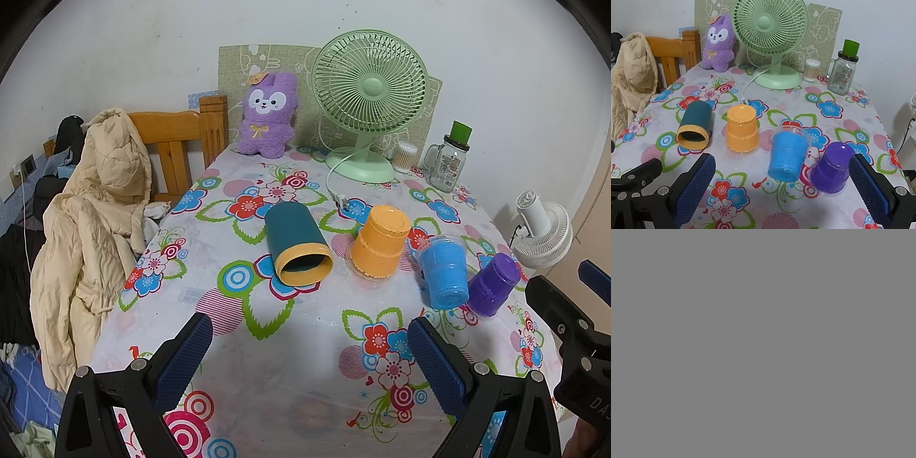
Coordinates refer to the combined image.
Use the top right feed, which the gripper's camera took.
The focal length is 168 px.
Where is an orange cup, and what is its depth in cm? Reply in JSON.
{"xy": [741, 128], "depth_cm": 28.2}
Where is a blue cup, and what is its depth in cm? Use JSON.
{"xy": [789, 157], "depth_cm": 26.1}
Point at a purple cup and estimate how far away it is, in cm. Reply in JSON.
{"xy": [833, 172], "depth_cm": 23.2}
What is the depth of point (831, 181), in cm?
24.1
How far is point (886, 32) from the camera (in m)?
0.531
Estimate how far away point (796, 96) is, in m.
0.513
